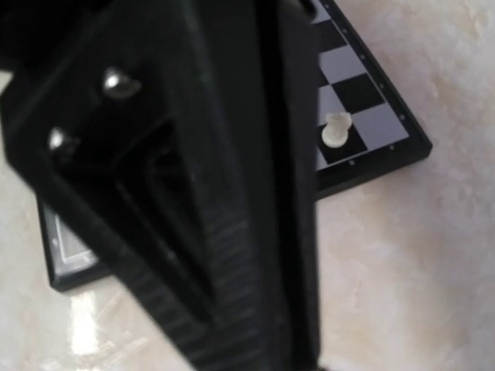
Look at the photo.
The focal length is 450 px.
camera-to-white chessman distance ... 29 cm.
